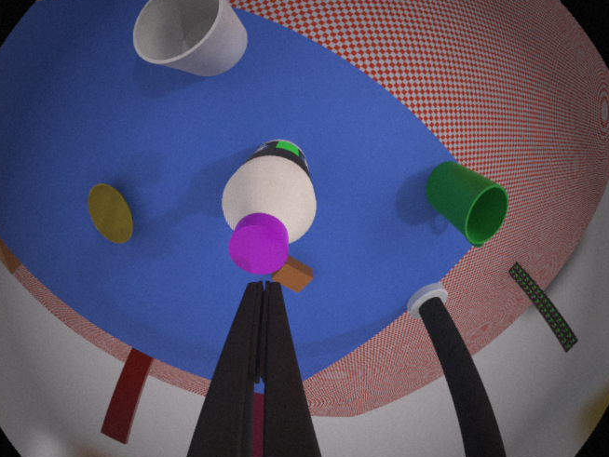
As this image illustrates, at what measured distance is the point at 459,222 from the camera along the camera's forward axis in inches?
8.17

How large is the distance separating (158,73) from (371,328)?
0.57 metres

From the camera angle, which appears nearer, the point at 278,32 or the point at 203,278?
the point at 278,32

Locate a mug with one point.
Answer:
(190,31)

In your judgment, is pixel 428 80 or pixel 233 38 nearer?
pixel 233 38

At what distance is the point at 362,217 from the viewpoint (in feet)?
0.96

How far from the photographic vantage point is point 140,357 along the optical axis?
155.4 centimetres

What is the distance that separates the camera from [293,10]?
66.7 centimetres

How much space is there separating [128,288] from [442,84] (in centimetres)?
152.4

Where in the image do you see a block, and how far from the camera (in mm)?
[293,275], 310 mm

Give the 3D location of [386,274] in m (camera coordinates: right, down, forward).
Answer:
(0.140, 0.076, 0.348)

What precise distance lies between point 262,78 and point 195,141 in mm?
109

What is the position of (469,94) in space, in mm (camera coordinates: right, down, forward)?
(959, -785, 852)

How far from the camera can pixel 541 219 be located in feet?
4.26

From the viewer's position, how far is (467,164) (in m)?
1.07

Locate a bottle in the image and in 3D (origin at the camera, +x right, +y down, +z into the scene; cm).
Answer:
(272, 196), at (-1.8, -1.8, 12.1)

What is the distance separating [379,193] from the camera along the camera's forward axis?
0.904ft

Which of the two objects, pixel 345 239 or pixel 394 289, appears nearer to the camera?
pixel 345 239

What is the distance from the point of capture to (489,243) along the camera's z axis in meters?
1.39

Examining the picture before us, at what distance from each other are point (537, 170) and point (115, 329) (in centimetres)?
276.2

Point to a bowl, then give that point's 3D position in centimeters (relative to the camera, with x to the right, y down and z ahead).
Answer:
(110, 213), at (-31.8, -2.9, 26.1)
